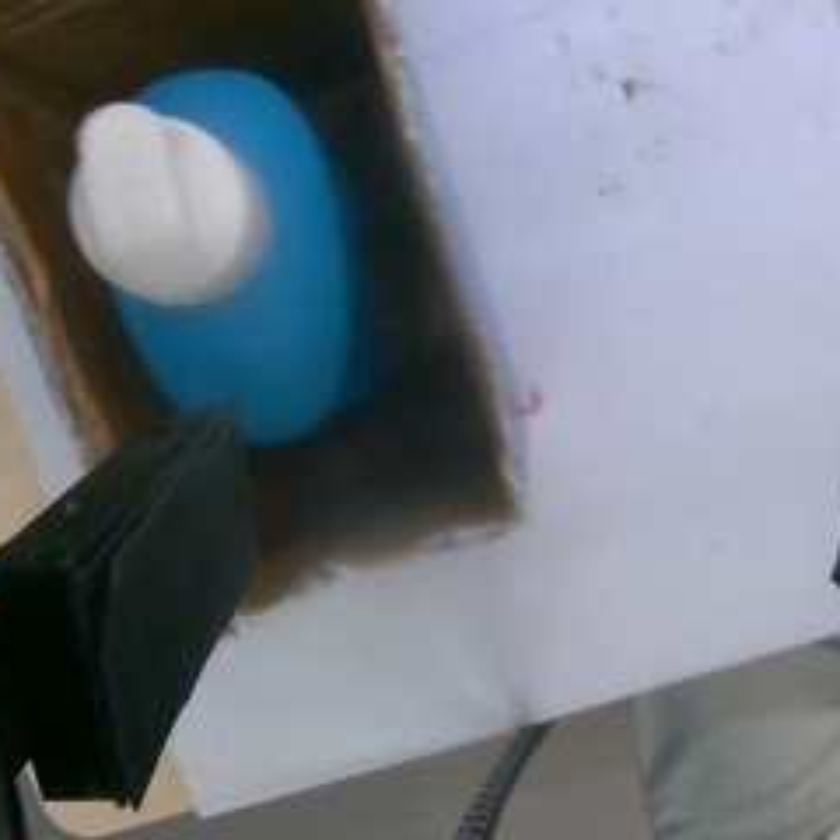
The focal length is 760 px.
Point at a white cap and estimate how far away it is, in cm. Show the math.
Location: (169, 222)
Edge pixels: (71, 204), (264, 204)
Size in pixels = 264 - 71 = 193 px
Actual size ≈ 3.3 cm
Distance from the camera = focal length * actual size / size in pixels = 760 * 3.3 / 193 = 13.0 cm
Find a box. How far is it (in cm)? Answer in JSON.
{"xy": [397, 481], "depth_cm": 18.6}
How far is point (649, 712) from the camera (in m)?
0.507
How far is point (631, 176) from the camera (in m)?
0.317
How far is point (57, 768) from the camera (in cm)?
6.9
